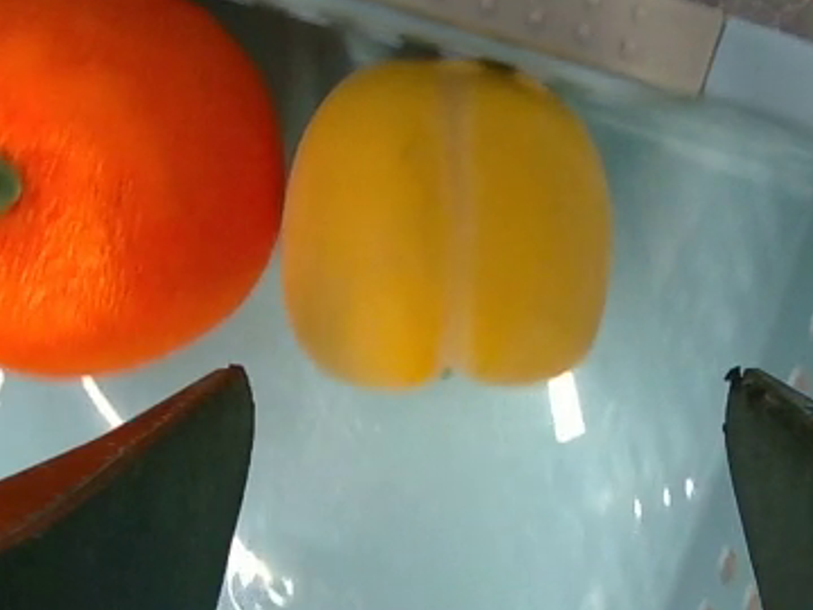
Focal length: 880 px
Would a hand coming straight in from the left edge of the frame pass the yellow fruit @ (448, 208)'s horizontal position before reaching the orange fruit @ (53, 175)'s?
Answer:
No
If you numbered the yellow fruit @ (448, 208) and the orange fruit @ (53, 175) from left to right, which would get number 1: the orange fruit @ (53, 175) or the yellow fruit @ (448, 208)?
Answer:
The orange fruit
